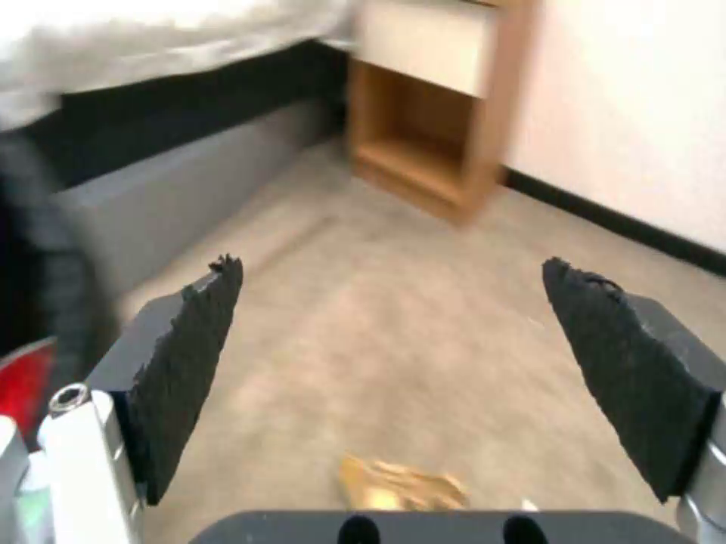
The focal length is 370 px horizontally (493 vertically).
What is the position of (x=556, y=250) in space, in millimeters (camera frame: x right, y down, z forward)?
(534, -47, 1018)

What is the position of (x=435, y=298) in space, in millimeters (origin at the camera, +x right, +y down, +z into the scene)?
(165, 44, 844)

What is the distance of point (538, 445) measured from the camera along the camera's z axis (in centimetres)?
62.0

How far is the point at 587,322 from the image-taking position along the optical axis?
102 mm

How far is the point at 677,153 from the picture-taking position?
949 mm

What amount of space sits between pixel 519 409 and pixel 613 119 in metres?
0.743

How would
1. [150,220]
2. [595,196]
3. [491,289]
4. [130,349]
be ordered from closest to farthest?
[130,349]
[150,220]
[491,289]
[595,196]

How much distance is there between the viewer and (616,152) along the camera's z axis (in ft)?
3.408

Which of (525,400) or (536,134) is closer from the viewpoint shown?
(525,400)

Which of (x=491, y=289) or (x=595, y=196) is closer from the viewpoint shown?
(x=491, y=289)

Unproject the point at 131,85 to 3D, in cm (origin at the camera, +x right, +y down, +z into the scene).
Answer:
(-39.5, -24.0, 62.6)

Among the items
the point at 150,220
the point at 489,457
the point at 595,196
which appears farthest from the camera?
the point at 595,196

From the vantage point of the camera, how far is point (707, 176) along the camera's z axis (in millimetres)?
925

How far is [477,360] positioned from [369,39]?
0.710m

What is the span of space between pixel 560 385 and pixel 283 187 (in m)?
0.790

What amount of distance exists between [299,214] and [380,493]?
0.635 m

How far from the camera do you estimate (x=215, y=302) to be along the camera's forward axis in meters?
0.106

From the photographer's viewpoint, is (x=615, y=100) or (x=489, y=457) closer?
(x=489, y=457)

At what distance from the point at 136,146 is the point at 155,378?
718 millimetres

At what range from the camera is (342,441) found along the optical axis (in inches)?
23.24

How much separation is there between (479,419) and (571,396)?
19.8 centimetres

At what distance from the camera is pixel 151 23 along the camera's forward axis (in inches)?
22.95

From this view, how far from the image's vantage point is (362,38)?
0.993m
